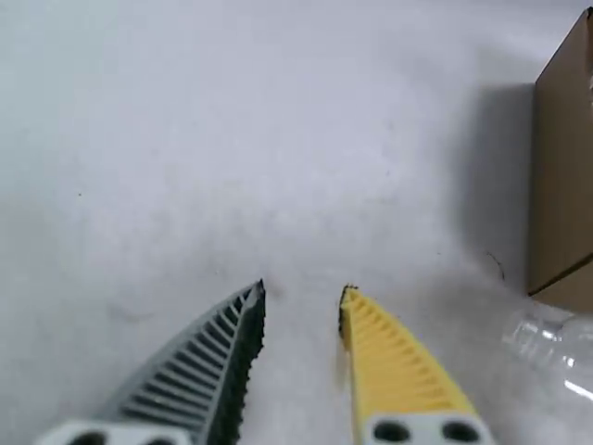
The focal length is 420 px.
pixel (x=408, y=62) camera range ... 25.9 cm.
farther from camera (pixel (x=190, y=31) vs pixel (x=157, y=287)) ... Pixel (x=190, y=31).
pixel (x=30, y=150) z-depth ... 19.3 cm.
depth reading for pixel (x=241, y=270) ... 17.3 cm.
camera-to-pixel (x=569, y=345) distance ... 17.1 cm.
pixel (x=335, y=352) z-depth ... 15.9 cm.
